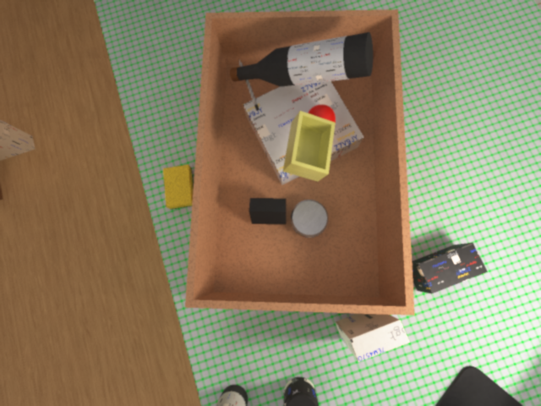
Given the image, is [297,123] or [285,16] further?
[285,16]

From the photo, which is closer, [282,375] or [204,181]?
[204,181]

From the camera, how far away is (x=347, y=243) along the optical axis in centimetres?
74.9

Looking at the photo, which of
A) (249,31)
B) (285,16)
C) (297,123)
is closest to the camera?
(297,123)

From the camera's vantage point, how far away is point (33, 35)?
6.088 ft

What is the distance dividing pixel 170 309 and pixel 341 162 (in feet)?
3.79

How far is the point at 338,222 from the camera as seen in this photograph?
2.491 ft

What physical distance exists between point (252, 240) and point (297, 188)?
0.17 meters

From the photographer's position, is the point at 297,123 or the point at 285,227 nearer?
the point at 297,123

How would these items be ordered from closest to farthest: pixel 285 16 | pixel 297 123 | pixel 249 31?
pixel 297 123, pixel 285 16, pixel 249 31

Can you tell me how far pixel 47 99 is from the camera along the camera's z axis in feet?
5.82

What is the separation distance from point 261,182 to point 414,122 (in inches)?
15.90

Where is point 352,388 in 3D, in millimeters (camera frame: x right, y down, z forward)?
(174, 397, 695)

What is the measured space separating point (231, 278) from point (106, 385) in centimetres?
119.0

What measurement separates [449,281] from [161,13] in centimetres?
97.5

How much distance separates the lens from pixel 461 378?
0.68 metres

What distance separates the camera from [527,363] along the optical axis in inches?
27.05

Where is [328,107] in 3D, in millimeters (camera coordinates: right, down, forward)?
(120, -198, 676)

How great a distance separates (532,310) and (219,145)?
787 mm

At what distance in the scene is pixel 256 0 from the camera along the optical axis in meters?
0.89

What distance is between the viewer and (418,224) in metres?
0.75

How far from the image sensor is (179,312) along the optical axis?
0.74 meters

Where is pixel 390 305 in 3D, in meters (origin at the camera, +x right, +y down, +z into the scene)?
(0.209, 0.180, 0.568)
